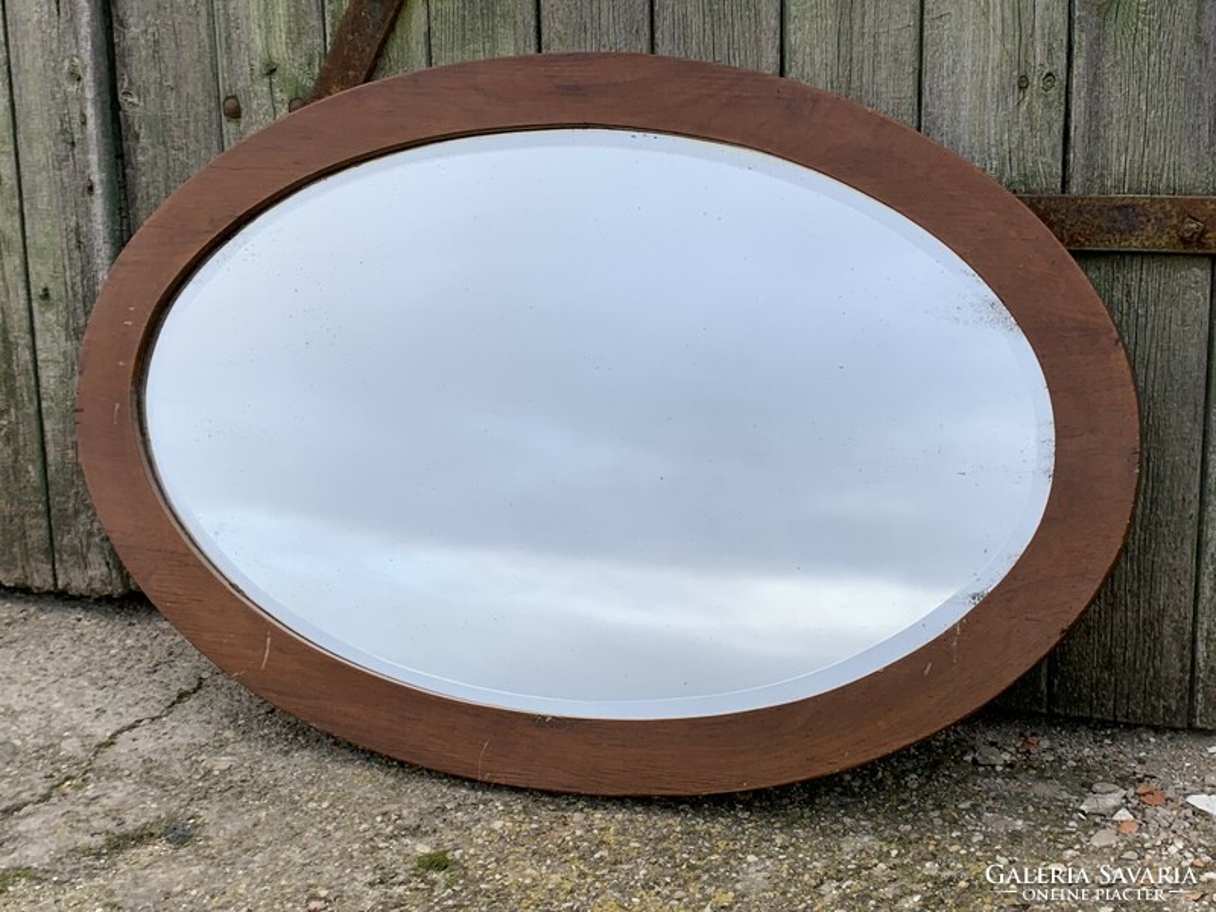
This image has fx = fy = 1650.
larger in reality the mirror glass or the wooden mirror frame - The wooden mirror frame.
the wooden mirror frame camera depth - 4ft.
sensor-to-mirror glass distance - 4ft.
